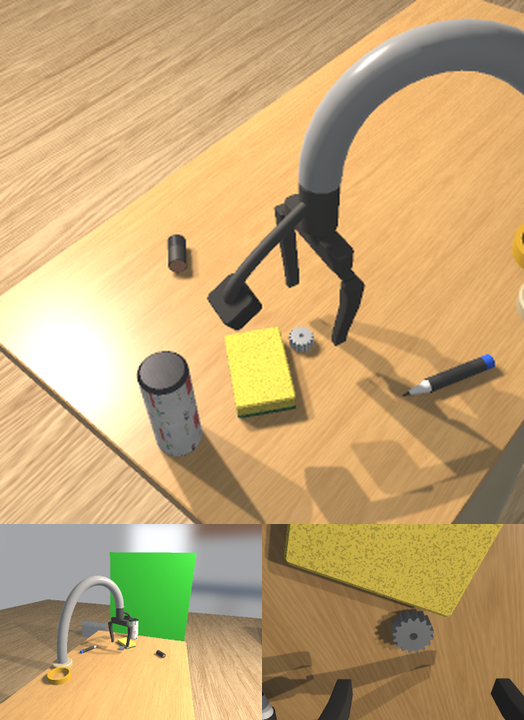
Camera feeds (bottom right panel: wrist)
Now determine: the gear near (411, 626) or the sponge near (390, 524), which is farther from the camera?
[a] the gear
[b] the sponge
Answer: [a]
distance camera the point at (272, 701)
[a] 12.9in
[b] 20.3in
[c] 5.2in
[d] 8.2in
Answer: [d]
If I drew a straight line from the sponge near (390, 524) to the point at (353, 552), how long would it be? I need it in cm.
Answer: 2.4cm
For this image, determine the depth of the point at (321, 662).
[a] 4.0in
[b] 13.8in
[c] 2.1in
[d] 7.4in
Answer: [d]
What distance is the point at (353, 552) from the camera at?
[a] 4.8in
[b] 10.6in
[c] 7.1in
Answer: [a]
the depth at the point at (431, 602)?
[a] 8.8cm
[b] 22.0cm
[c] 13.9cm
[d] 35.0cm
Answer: [c]
